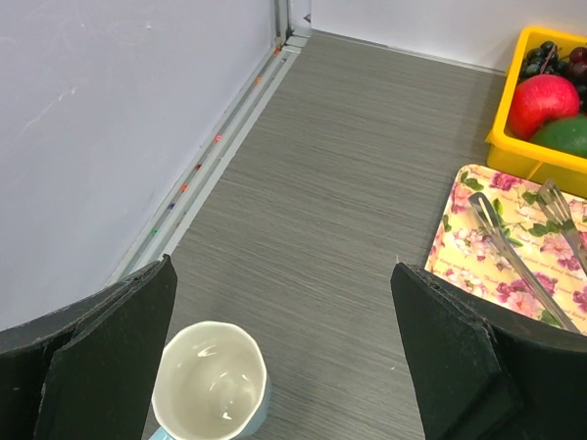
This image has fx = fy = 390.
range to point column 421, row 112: 55.3 centimeters
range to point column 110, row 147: 41.3 centimeters
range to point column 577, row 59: 50.0 centimeters
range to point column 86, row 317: 8.9 centimeters
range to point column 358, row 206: 46.9 centimeters
